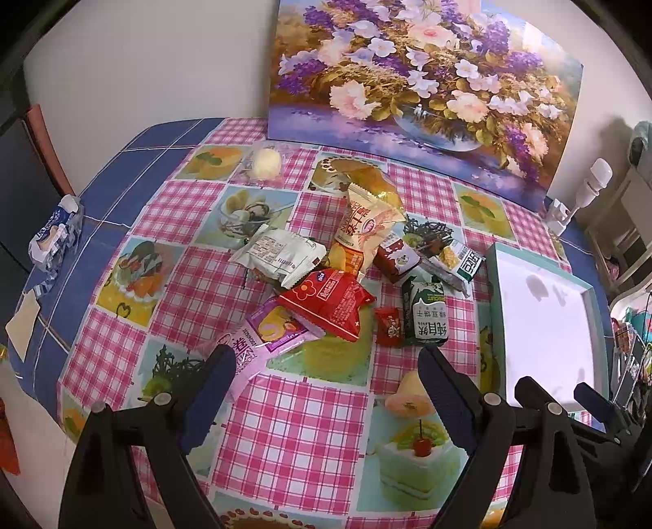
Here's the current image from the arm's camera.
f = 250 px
Tell me how far it is between the white packet at (281, 254) and the empty teal-rimmed white tray at (495, 326). A rough figure will do. -> 26 cm
Tell me how far it is between the red packet at (330, 301) and the flower painting at (424, 81). A rough figure will do. -> 39 cm
Tell me how far it is between the green-and-white biscuit packet at (426, 315) and the spot at (199, 314). A rough figure will do. -> 24 cm
Tell me how far it is between the tall yellow bag at (363, 228) and the spot at (164, 111). A rough figure will do. -> 69 cm
Tell me how far it is between the spot at (485, 317) and the spot at (338, 449). A rough figure will do. -> 23 cm
